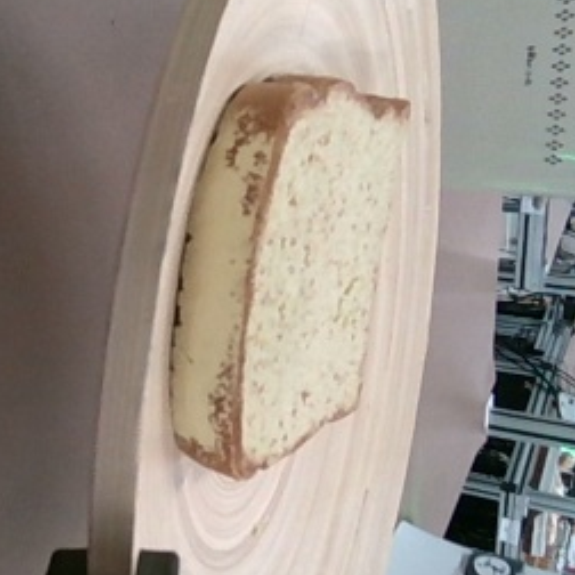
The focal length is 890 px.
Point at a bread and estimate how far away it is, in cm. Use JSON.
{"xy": [286, 270], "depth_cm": 19.3}
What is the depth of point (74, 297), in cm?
40.1
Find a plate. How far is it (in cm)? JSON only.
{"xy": [309, 44], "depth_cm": 22.3}
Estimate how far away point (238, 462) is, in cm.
19.1
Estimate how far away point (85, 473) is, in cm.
42.8
